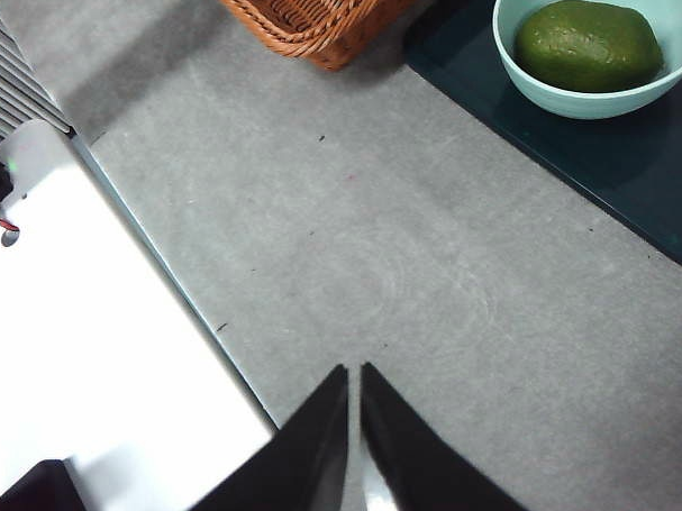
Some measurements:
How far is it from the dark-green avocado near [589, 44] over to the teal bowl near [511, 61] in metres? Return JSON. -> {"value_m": 0.044}
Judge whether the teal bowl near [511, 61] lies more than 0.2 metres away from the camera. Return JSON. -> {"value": true}
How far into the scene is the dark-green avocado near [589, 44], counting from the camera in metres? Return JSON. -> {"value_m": 0.288}
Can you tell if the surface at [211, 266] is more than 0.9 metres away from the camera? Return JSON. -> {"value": false}
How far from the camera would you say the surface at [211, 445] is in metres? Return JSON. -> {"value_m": 0.329}
